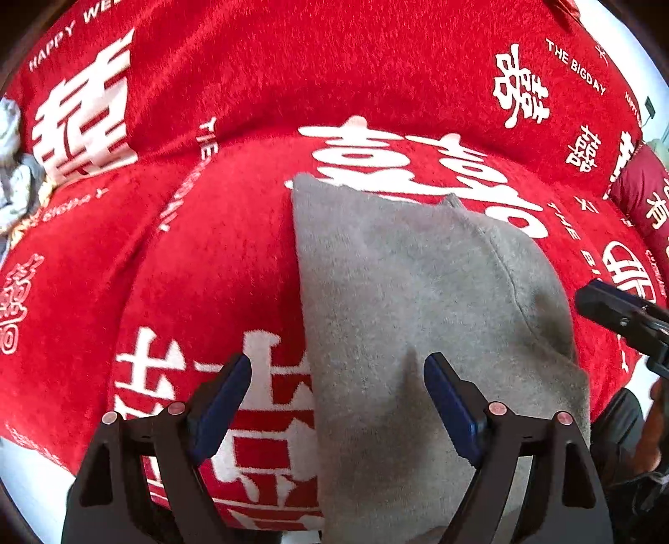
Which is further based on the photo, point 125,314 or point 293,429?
point 125,314

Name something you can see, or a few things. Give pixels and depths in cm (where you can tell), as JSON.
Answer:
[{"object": "dark red cushion", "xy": [648, 201]}, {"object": "grey knit garment", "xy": [418, 301], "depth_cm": 14.9}, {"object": "red blanket", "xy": [218, 260], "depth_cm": 21.3}]

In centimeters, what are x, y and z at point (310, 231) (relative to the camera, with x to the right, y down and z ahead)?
(-1.8, -3.8, 18.1)

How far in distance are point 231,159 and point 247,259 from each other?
0.22 meters

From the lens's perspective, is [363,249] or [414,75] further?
[414,75]

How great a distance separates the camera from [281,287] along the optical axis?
7.76 inches

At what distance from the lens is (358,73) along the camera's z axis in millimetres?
292

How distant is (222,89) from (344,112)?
0.661ft

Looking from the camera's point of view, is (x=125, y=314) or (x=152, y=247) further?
(x=152, y=247)

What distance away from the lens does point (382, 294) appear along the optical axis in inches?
5.88

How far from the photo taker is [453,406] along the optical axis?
0.255 feet

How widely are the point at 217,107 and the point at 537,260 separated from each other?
0.46 m

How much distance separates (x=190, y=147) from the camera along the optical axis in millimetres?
350

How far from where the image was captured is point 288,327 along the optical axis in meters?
0.18

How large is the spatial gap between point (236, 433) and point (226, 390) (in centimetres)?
9.0

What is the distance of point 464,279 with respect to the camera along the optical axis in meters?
0.16

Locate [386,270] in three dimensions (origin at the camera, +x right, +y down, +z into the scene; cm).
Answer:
(3.1, -0.9, 16.0)

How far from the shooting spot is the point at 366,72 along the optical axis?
292 millimetres
